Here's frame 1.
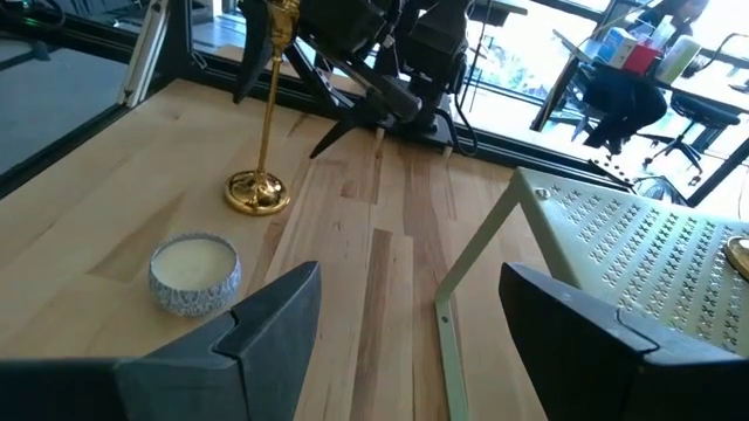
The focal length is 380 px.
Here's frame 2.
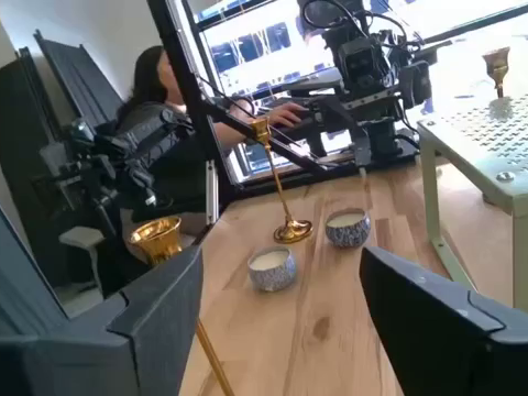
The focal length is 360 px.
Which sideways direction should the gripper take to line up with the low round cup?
right
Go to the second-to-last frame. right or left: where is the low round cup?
left
